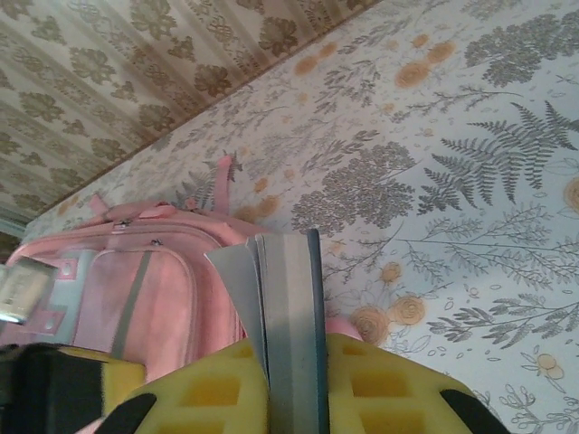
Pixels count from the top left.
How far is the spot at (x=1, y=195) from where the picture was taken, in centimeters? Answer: I'd estimate 80.2 cm.
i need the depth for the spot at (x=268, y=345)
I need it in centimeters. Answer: That's 6.7 cm.
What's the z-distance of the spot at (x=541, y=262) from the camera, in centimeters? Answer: I'd say 28.0 cm.
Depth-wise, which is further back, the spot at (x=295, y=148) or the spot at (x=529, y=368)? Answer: I'd go with the spot at (x=295, y=148).
